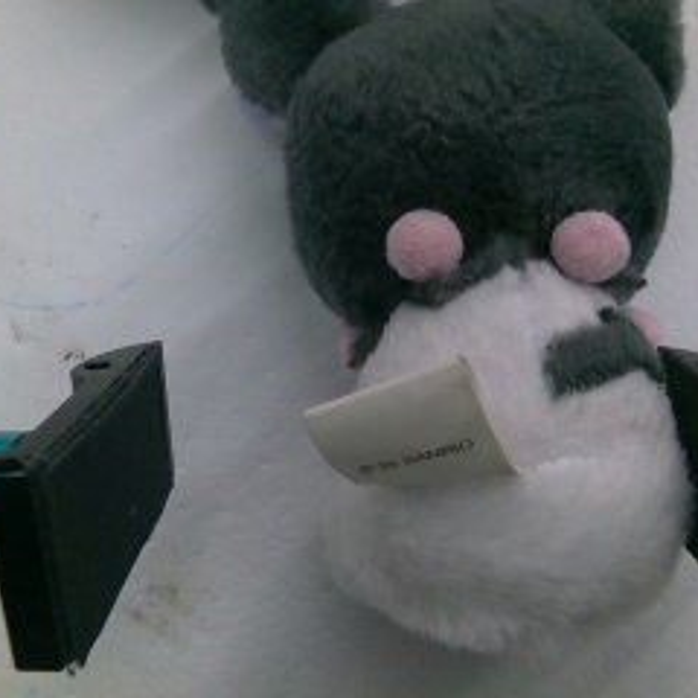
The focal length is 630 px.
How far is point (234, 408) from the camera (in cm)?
13.3
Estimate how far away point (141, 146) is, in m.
0.150
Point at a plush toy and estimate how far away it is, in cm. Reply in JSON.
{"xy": [484, 335], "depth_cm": 7.8}
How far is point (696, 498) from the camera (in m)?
0.077
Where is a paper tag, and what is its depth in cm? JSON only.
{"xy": [411, 434], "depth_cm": 6.5}
